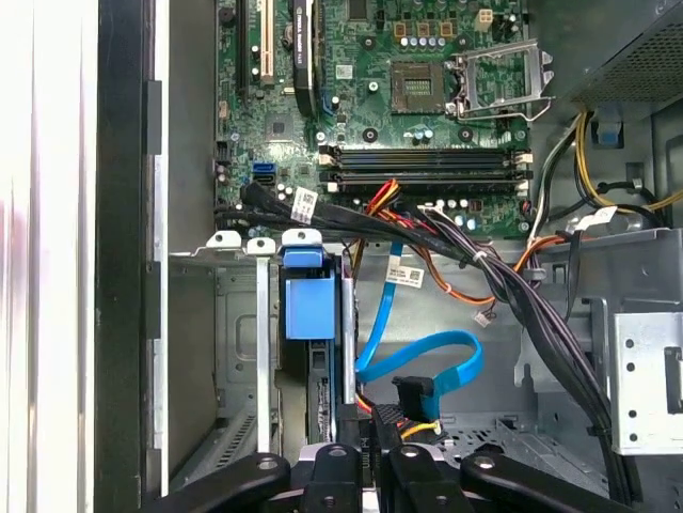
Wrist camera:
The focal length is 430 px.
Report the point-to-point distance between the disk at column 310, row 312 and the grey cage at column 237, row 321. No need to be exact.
Best guess: 0.17 m.

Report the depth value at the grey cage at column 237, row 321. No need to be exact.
That's 0.34 m.

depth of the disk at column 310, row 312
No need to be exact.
Close to 0.18 m.

